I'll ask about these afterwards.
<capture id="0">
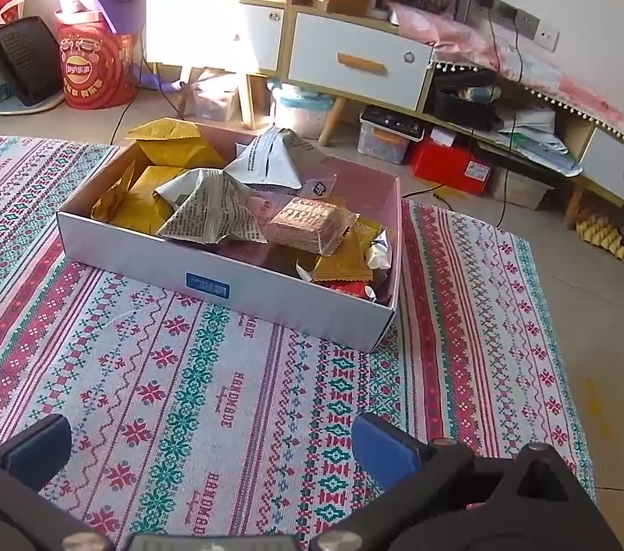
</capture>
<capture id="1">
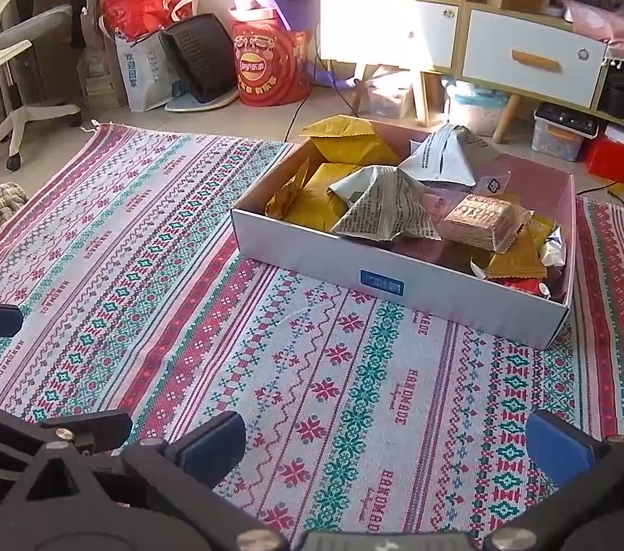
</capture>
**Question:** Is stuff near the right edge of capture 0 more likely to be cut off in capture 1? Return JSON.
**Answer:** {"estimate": "yes"}

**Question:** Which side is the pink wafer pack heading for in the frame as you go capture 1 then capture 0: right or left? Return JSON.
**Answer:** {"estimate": "left"}

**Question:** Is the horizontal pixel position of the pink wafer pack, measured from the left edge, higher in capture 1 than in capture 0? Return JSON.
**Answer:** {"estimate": "yes"}

